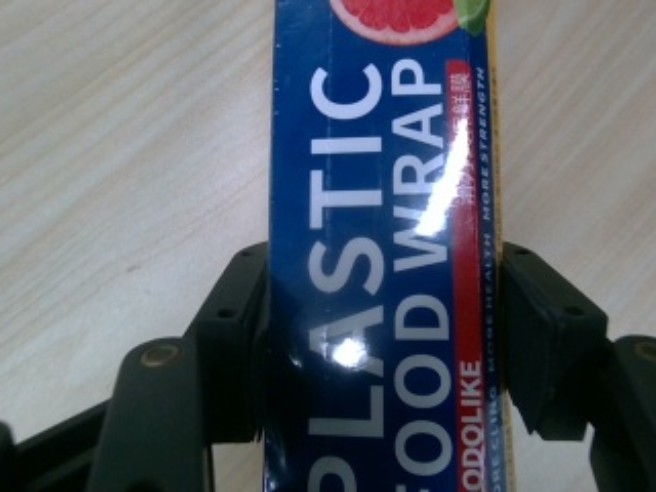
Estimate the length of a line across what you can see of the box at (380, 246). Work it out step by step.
Actual size ≈ 4.4 cm
Edges: (269, 246), (495, 246)
Size in pixels = 495 - 269 = 226 px
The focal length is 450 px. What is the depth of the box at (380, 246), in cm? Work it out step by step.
Distance = focal length * actual size / size in pixels = 450 * 4.4 / 226 = 8.8 cm
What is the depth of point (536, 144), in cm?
16.1
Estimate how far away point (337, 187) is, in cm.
8.9
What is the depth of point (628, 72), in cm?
16.8
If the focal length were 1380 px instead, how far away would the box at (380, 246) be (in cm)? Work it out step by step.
Distance = focal length * actual size / size in pixels = 1380 * 4.4 / 226 = 26.9 cm
